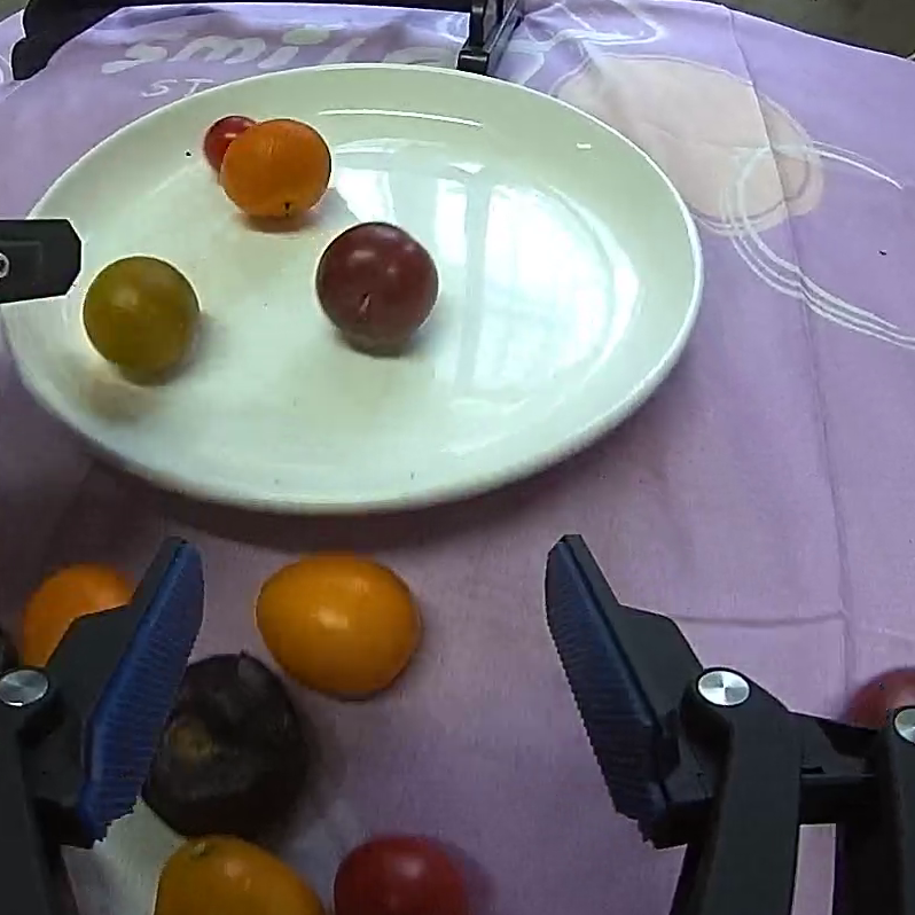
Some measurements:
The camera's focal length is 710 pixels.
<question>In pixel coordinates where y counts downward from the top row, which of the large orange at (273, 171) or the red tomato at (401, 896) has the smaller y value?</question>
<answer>the large orange</answer>
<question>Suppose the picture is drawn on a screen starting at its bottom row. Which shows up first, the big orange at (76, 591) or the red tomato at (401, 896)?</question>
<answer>the red tomato</answer>
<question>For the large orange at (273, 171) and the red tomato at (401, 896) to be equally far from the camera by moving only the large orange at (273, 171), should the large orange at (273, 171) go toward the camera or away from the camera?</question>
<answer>toward the camera</answer>
